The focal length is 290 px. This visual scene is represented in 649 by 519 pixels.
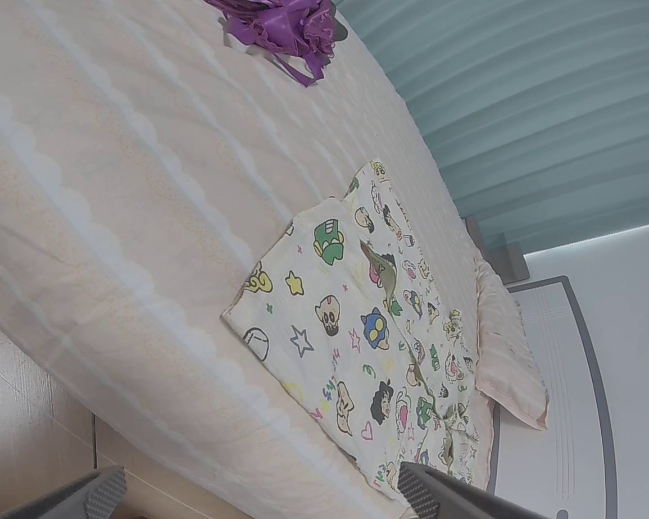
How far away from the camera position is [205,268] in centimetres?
18.3

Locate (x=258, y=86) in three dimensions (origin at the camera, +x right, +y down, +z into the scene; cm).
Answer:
(-6.8, -20.7, 32.5)

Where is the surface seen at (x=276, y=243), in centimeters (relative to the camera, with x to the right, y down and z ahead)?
(-4.0, -1.4, 24.7)

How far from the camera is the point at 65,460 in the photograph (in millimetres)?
285

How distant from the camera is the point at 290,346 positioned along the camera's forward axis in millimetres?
213

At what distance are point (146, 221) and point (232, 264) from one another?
6.6 cm

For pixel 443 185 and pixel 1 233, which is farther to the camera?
pixel 443 185

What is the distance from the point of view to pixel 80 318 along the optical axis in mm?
130

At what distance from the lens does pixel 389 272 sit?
36.9cm

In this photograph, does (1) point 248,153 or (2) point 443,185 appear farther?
(2) point 443,185

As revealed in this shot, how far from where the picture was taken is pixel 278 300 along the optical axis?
22.2cm

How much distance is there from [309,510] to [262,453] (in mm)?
101

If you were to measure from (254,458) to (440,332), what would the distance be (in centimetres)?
45.6

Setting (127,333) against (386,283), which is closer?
(127,333)

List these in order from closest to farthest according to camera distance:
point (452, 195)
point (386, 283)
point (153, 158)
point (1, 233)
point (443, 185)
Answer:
point (1, 233), point (153, 158), point (386, 283), point (443, 185), point (452, 195)

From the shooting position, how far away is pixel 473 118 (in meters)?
1.424

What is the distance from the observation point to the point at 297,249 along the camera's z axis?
26.7 centimetres

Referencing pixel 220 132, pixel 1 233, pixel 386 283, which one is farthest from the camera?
pixel 386 283

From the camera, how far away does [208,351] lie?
0.166 meters

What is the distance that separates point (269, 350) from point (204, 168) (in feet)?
0.481

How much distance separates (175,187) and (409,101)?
63.00 inches

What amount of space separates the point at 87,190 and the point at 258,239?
0.422ft

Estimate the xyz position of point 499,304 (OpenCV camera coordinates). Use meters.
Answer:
(0.690, 0.143, 1.077)
